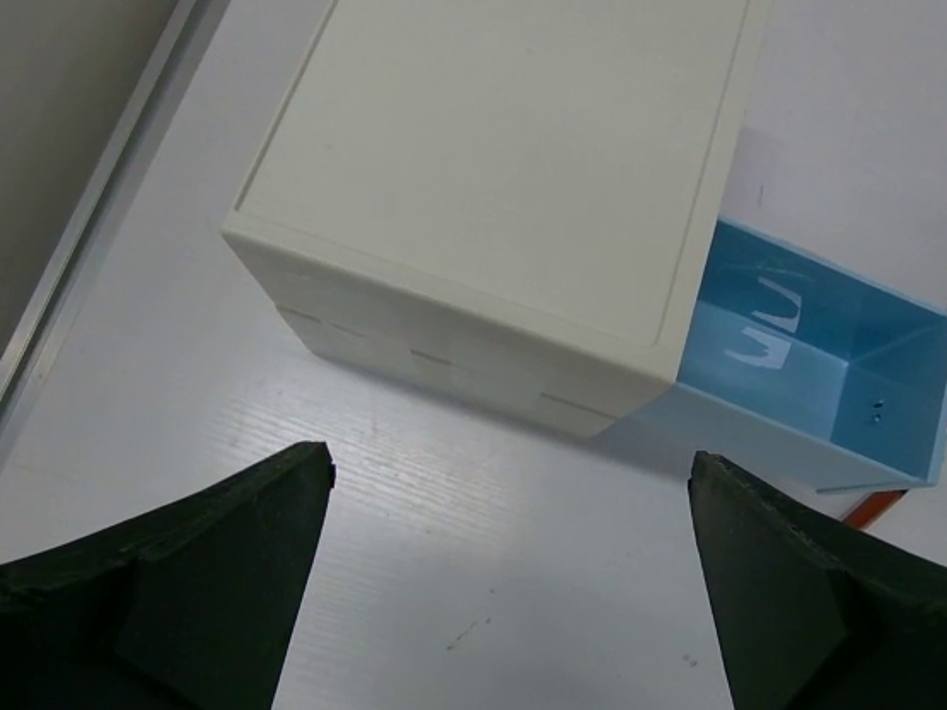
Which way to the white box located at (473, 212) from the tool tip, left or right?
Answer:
left
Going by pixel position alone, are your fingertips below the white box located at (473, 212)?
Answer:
yes
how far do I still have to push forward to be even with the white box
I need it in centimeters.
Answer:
12.1
